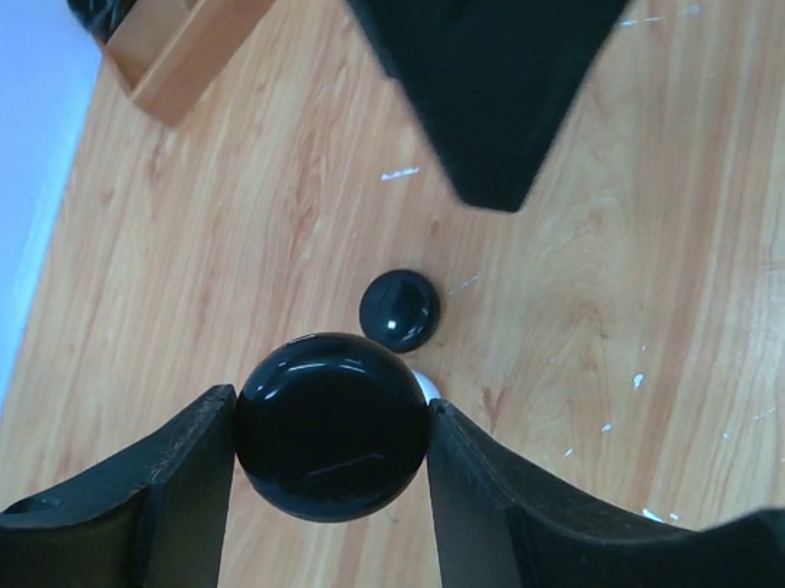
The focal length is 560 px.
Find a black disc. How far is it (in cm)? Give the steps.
Position in the image: (329, 410)
Edge pixels: (236, 427), (427, 427)
Apparent size = 427 - 236 = 191 px
Physical size: about 4.6 cm
Distance = focal length * physical size / apparent size = 560 * 4.6 / 191 = 13.5 cm
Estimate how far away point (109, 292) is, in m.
0.511
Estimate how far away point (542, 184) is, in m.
0.304
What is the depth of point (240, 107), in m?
0.459
